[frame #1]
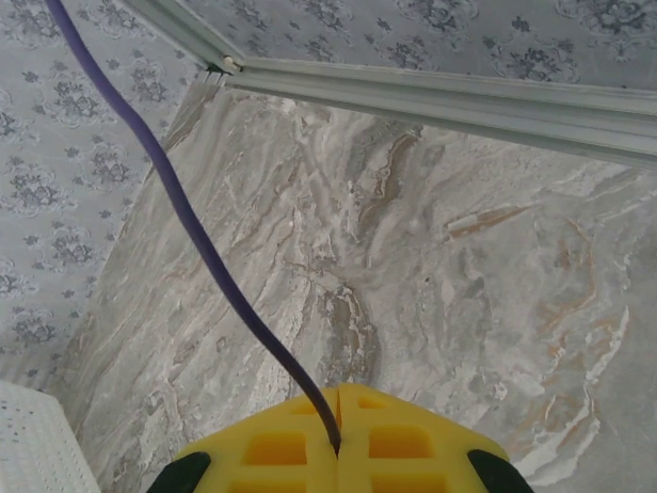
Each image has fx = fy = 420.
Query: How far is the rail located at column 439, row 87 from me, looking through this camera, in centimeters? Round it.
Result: 32 centimetres
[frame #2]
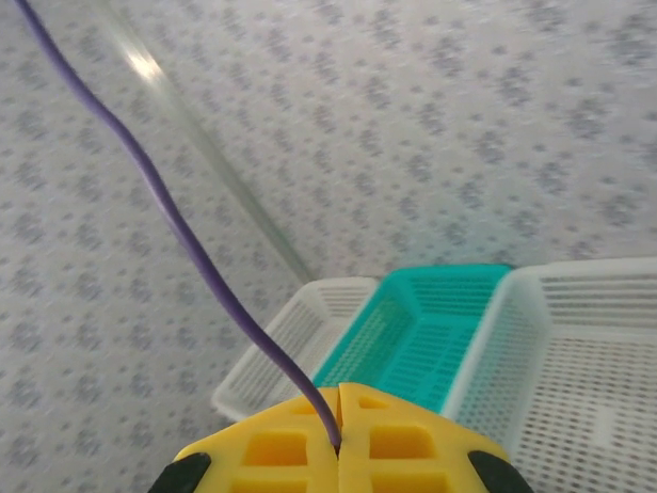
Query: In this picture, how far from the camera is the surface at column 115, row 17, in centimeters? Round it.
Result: 78 centimetres
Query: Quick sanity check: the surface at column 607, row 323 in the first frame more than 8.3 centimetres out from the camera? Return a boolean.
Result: true
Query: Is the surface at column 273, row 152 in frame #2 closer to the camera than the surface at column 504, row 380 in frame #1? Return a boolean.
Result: false
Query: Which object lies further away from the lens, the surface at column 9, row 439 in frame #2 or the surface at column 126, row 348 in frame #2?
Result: the surface at column 126, row 348 in frame #2
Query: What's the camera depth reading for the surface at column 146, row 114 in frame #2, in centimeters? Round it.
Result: 82 centimetres
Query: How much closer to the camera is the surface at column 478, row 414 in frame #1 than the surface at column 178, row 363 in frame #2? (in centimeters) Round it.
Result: 58 centimetres
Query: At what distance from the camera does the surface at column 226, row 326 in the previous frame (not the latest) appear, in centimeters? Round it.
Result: 37 centimetres
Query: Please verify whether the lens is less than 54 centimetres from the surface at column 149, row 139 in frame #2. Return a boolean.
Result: false
